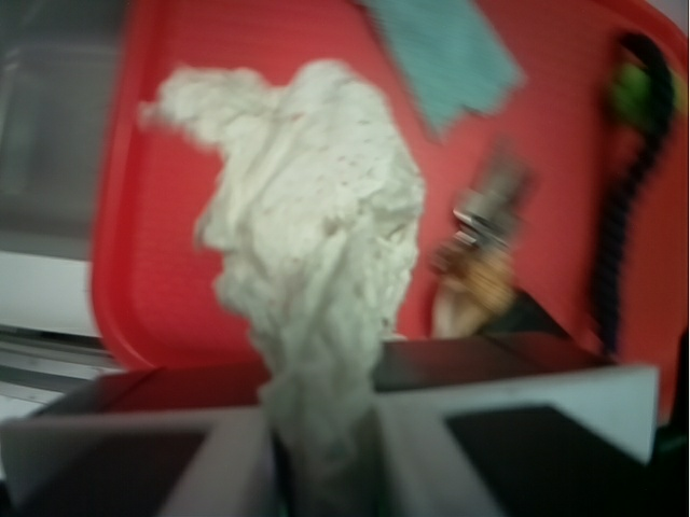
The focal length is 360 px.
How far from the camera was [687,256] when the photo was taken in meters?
0.22

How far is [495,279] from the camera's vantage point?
18.4 cm

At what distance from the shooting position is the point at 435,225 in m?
0.20

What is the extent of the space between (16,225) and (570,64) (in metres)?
0.34

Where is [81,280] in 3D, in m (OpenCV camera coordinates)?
(-0.141, 0.010, 0.197)

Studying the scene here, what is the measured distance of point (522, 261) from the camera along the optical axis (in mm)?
208

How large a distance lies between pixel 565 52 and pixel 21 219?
0.34 m

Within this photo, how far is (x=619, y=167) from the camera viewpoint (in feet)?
0.68

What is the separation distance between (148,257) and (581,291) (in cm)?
25.7

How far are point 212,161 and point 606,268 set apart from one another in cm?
23.7

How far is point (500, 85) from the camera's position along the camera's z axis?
7.74 inches

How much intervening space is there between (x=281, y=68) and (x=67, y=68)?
0.12 m

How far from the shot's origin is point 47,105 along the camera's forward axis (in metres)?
0.19

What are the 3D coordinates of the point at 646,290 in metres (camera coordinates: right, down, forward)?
(0.209, 0.018, 0.216)

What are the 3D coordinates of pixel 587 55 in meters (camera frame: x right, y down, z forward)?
(0.161, -0.129, 0.202)

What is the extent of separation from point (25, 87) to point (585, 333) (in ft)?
1.21

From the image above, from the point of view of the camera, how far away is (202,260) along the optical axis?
19.4cm

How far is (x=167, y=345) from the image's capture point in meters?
0.20
